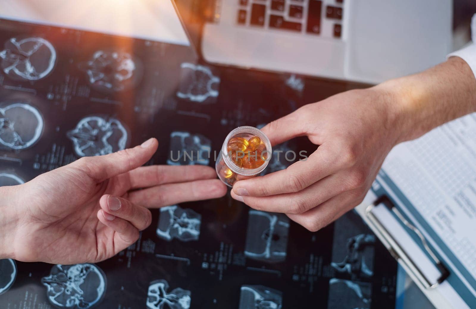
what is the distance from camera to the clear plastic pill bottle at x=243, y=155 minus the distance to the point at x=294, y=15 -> -94 millimetres.
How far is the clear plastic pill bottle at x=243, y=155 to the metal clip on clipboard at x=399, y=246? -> 195 millimetres.
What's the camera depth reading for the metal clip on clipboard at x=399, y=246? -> 429 millimetres.
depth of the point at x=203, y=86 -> 464 millimetres.
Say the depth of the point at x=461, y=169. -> 447 millimetres.
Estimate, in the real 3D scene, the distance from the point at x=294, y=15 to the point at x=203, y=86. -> 126 millimetres.
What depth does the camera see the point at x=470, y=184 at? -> 444 millimetres.
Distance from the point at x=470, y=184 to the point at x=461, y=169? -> 18 millimetres.
